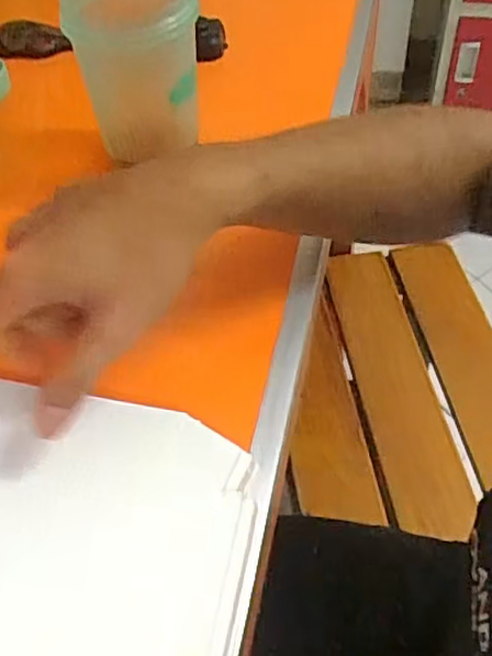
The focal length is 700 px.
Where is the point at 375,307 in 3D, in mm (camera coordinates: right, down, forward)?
(188, -32, 1025)

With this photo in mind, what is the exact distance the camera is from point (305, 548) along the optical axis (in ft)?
2.249

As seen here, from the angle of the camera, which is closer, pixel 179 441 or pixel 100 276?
pixel 100 276

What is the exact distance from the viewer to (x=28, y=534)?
0.341 metres

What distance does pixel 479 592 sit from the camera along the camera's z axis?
0.310 metres

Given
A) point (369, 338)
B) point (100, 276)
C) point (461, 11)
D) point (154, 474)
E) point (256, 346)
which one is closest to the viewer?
point (100, 276)

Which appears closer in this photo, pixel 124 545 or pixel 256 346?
pixel 124 545

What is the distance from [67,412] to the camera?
1.072ft

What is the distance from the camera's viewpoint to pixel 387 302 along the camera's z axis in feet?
3.373

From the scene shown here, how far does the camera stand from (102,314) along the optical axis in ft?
1.071

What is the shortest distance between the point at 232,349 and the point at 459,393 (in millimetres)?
731

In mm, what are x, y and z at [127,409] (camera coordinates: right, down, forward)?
(-62, 42, 368)

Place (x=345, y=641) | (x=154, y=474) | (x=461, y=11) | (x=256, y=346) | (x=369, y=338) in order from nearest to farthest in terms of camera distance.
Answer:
(x=154, y=474), (x=256, y=346), (x=345, y=641), (x=369, y=338), (x=461, y=11)

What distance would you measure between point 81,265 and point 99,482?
11.2 cm

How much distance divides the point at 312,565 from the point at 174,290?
1.441 ft

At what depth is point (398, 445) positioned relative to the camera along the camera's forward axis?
1117 mm

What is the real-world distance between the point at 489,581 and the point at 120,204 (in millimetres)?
225

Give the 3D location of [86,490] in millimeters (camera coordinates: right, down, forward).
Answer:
(-80, 80, 352)

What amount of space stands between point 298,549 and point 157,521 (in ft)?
1.221

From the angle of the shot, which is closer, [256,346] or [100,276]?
[100,276]

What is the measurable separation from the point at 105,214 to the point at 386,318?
77.8cm

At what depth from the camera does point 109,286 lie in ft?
1.052

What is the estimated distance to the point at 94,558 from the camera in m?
0.341
